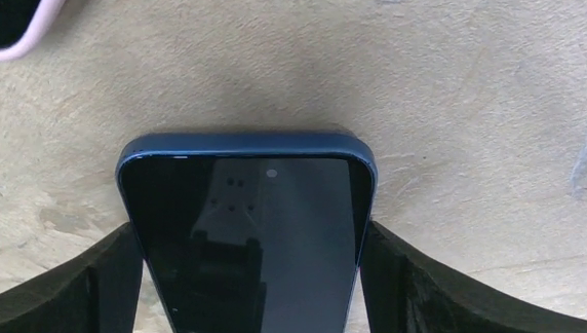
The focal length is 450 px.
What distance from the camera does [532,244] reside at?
16.3cm

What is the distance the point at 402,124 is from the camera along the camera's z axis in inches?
4.83

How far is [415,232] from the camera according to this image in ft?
0.507

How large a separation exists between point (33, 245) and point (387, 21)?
0.445 feet

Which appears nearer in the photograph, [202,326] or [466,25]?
[466,25]

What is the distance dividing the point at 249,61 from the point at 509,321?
0.075 m

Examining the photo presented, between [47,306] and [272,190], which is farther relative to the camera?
[272,190]

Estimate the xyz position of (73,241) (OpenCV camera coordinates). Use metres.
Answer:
(-0.077, 0.026, 0.149)

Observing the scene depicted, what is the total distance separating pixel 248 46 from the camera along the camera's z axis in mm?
104

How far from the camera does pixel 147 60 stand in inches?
4.12

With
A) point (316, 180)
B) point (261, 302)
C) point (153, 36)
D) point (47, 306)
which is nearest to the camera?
point (47, 306)

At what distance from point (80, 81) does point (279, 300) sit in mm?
101

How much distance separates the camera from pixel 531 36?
108 millimetres

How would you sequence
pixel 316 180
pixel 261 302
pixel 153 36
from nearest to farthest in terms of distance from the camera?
1. pixel 153 36
2. pixel 316 180
3. pixel 261 302

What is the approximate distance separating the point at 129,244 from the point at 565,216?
5.50 inches

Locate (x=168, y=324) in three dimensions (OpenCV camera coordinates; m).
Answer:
(-0.055, 0.070, 0.190)

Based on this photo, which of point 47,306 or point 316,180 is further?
point 316,180

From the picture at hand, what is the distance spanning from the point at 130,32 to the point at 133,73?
0.42 inches

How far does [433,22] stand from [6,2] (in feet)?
0.292

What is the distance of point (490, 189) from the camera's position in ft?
0.467

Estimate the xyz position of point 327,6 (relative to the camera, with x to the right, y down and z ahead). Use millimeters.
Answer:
(7, -35, 99)

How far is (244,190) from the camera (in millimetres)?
125

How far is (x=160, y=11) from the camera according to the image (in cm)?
9.7
